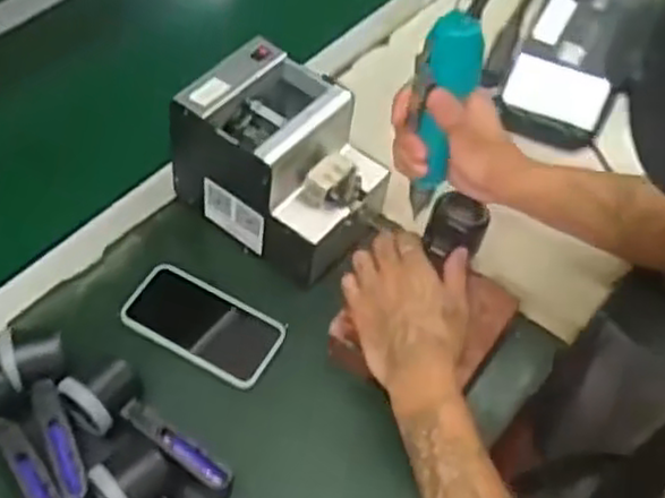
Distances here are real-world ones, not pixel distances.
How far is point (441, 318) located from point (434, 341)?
0.081 feet

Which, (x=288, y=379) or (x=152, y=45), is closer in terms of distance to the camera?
(x=288, y=379)

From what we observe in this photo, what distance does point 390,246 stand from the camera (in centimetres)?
73.5

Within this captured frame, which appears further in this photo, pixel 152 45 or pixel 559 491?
pixel 152 45

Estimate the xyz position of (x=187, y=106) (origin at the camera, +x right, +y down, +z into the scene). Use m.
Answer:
(-0.130, -0.128, 0.734)

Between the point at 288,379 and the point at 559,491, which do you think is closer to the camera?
the point at 288,379

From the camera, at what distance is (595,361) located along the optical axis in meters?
0.944

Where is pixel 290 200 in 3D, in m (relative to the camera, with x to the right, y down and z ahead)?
(-0.039, -0.045, 0.761)

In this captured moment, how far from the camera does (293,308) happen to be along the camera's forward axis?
2.614 feet

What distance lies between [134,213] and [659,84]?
0.600 meters

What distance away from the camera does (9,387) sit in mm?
670

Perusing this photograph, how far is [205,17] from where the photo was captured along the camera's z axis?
4.806ft

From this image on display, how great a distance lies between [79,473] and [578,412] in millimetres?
568

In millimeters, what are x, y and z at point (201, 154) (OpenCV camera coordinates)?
(-124, -89, 773)

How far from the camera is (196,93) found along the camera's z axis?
2.444 ft

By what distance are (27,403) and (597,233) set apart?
0.517 meters

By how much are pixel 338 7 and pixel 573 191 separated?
0.936 m

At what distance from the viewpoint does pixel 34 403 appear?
0.674 meters

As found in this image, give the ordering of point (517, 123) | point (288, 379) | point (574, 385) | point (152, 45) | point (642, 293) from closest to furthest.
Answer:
point (517, 123) → point (288, 379) → point (574, 385) → point (642, 293) → point (152, 45)

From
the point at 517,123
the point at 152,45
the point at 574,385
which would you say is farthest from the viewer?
the point at 152,45

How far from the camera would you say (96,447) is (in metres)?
0.673

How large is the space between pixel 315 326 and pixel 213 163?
0.599ft

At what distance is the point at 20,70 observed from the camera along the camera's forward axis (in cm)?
117.2
